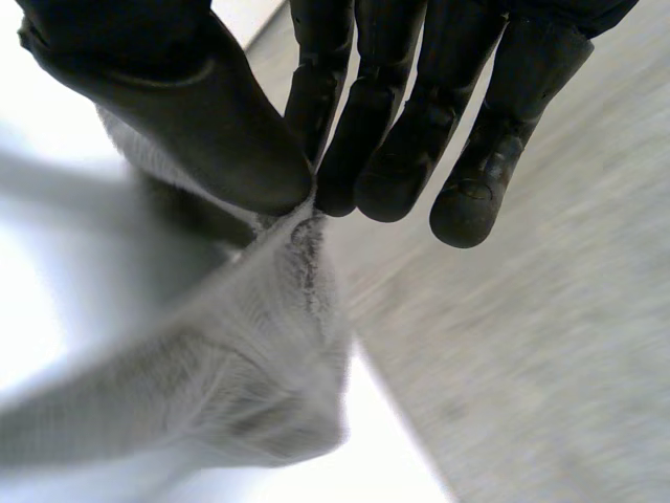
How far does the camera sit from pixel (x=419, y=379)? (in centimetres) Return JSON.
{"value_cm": 58.4}
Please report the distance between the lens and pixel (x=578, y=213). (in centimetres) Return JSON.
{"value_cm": 51.1}
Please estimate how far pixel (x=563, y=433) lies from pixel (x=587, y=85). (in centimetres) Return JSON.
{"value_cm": 43.5}
